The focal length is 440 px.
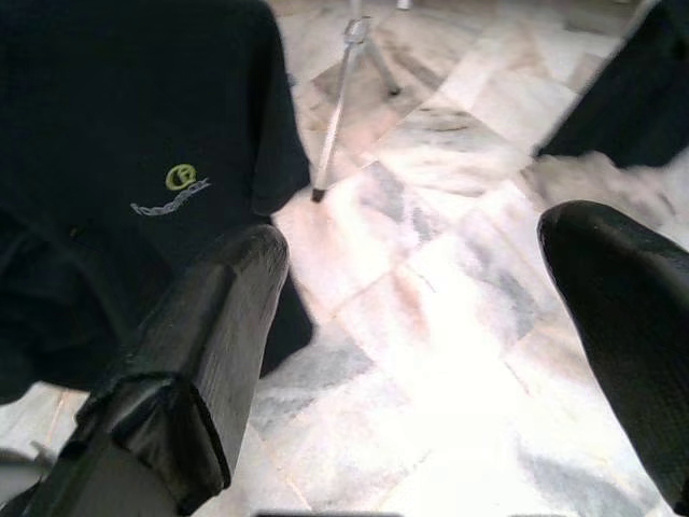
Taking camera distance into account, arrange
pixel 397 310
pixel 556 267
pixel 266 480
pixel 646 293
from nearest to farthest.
pixel 646 293, pixel 556 267, pixel 266 480, pixel 397 310

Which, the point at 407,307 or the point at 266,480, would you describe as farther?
the point at 407,307

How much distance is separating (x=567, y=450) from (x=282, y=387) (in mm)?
537

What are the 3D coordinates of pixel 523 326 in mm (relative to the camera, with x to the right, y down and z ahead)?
(375, 158, 919)

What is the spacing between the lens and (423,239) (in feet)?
3.405

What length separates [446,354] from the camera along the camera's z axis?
881 mm

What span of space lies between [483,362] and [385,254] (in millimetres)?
314

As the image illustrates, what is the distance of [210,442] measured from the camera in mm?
65

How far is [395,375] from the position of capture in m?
0.857

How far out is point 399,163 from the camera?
118.4 cm

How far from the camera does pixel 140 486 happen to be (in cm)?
6.1

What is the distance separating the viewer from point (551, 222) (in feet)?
0.325

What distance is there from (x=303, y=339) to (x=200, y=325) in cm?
84.8

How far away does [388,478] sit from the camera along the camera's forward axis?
75.7 centimetres

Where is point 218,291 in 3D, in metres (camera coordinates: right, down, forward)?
(-0.020, 0.006, 0.067)

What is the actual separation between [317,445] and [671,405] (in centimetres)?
79.4

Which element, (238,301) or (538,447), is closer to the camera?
(238,301)

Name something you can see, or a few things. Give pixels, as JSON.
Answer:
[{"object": "small green logo", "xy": [180, 178]}]
